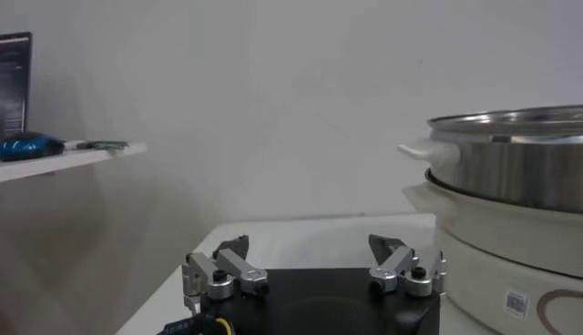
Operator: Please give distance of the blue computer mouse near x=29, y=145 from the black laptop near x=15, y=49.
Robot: Around 36.4 centimetres.
